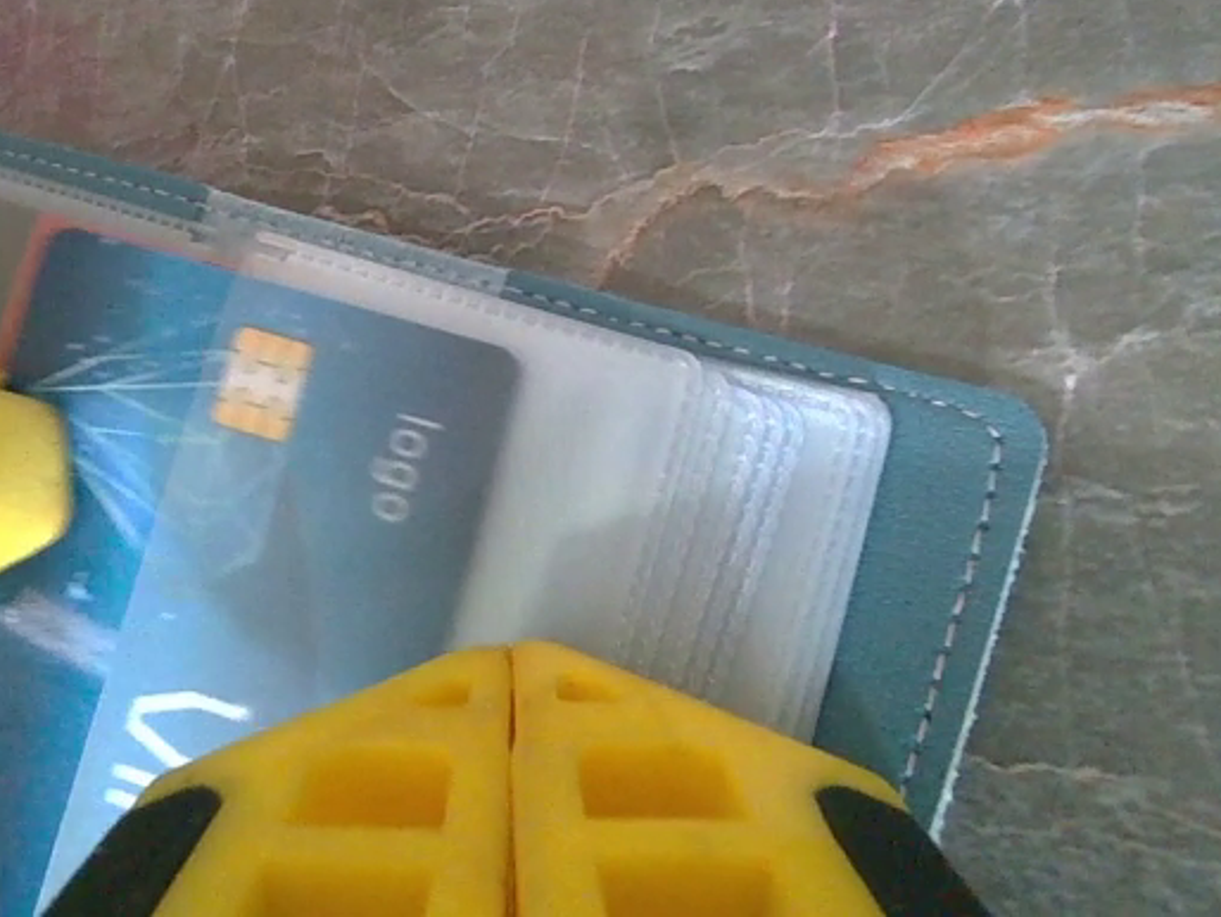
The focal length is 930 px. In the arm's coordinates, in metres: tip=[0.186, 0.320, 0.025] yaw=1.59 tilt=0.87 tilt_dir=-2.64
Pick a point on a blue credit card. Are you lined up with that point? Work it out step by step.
Blue credit card: pixel (286, 447)
Spot straight below the gripper: (570, 681)
Error right in the picture ≈ -0.022 m
Error up in the picture ≈ 0.024 m
Picture right, in the arm's axes = (cos(yaw), sin(yaw)) = (cos(1.59), sin(1.59)) = (-0.019, 1.000)
Picture up, in the arm's axes = (-sin(yaw), cos(yaw)) = (-1.000, -0.019)
Move = error right × picture right + error up × picture up = -0.022 × (-0.019, 1.000) + 0.024 × (-1.000, -0.019) = (-0.024, -0.022) m
Target = tip + move = (0.186, 0.320) + (-0.024, -0.022) = (0.162, 0.298) m
Distance to move = √((-0.024)² + (-0.022)²) = 0.033 m
Lined up (within 0.02 m)? 0.033 ≥ 0.02, so no
